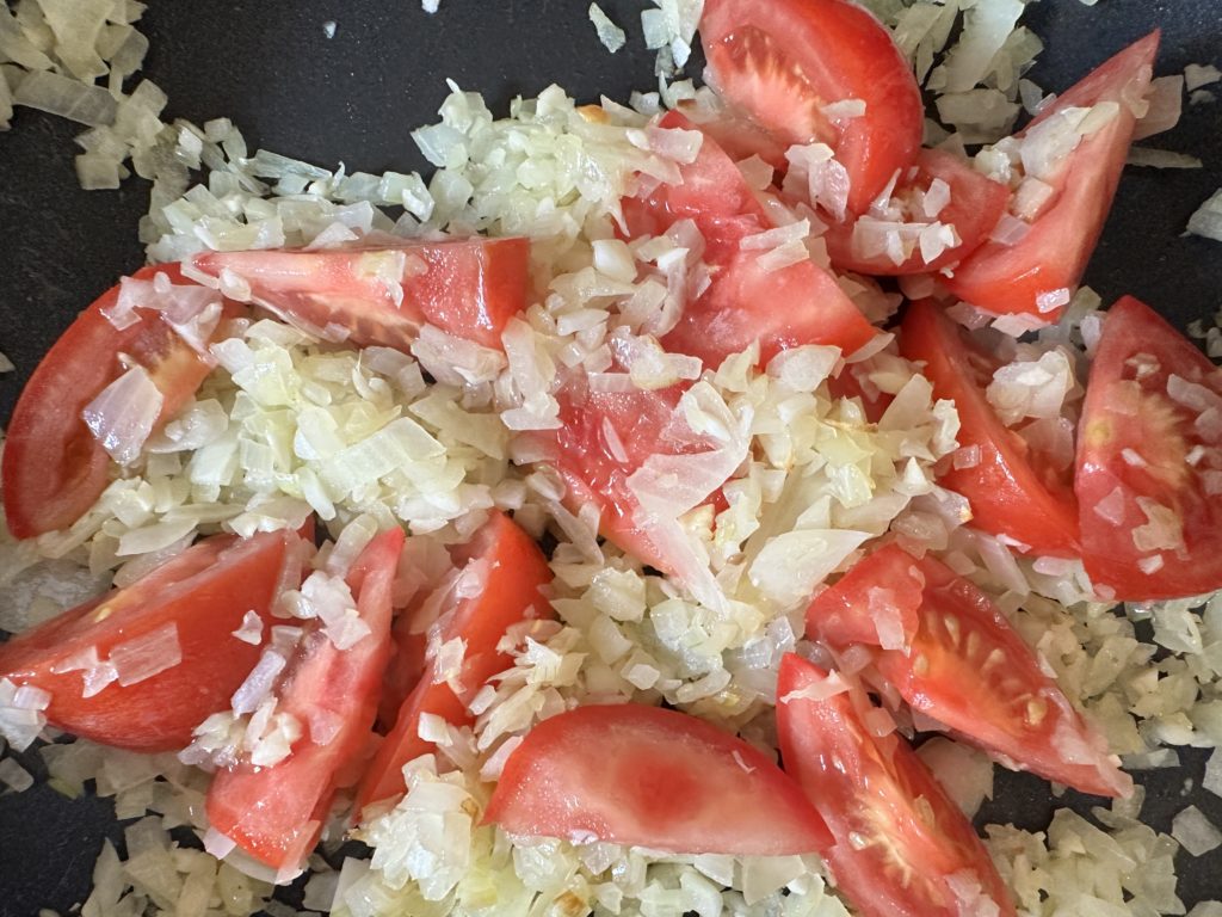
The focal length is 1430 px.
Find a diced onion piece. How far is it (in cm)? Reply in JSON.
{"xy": [66, 98], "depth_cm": 26.8}
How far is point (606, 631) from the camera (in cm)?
26.6
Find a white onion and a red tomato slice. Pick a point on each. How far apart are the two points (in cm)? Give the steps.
White onion: at (124, 414), depth ~ 26.0 cm
Red tomato slice: at (650, 785), depth ~ 24.8 cm
Difference across the image ~ 11.5 cm
Depth difference = 26.0 - 24.8 = 1.2 cm
Distance = sqrt(difference across the image**2 + depth difference**2) = sqrt(11.5**2 + 1.2**2) = 11.6 cm
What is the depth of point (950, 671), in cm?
25.5
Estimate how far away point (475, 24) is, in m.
0.281
